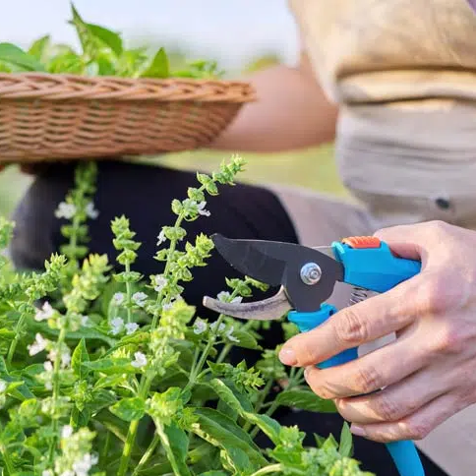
<question>What would the metal shear blade at [278, 273] measure tip to tip?</question>
<answer>87 mm.</answer>
<question>From this vantage point, how far off is the metal shear blade at [278, 273]?</question>
<answer>744 mm.</answer>
<question>Checking: how far is the wicker basket at [58, 117] from my camera right now?</question>
<answer>941 mm.</answer>
